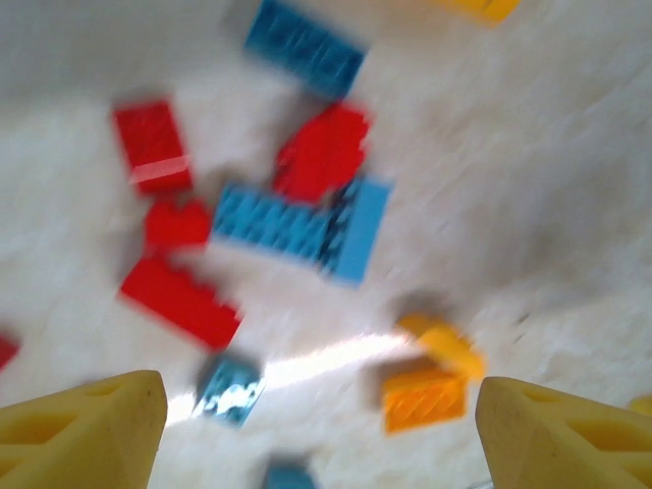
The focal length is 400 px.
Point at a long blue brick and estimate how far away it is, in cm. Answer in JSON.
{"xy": [255, 218], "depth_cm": 22.6}
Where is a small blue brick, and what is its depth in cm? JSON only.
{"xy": [292, 41], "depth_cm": 21.7}
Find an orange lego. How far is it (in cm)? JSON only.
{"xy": [424, 397], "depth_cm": 27.4}
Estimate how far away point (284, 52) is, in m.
0.218
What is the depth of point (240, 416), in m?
0.239
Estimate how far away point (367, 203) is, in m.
0.232
